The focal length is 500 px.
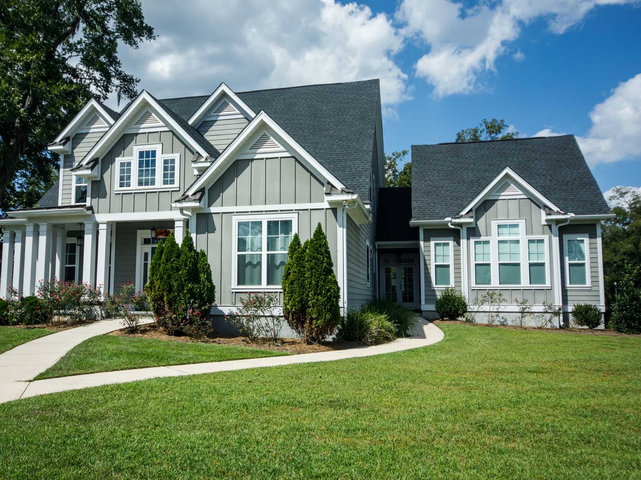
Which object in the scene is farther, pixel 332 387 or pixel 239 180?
pixel 239 180

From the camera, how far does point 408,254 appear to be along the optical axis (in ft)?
71.9

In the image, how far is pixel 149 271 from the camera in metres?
12.3

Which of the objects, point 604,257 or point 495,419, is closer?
point 495,419

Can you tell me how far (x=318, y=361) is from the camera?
9285 mm

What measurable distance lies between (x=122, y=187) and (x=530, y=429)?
45.2ft

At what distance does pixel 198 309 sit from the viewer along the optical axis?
11837 mm

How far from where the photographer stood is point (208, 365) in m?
8.63

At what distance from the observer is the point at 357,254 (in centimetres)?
1500

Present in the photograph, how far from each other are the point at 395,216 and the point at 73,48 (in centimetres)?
1943

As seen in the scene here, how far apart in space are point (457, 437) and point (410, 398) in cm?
147

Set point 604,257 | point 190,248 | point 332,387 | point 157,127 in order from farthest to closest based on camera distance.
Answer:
point 604,257 > point 157,127 > point 190,248 > point 332,387

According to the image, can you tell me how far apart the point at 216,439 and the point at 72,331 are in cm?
919

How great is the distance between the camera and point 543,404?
6.32 m

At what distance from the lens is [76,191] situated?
17097 millimetres

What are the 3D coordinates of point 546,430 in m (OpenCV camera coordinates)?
(2.28, 1.94, 5.25)

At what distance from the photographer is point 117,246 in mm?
17732

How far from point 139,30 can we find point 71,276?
51.2ft

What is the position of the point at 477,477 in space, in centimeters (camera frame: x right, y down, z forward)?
(122, 186, 399)

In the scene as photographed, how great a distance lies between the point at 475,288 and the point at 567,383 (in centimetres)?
1089

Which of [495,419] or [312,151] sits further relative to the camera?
[312,151]

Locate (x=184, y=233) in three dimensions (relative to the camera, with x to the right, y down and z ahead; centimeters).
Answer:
(-377, -19, 1350)

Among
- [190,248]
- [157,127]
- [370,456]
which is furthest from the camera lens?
[157,127]
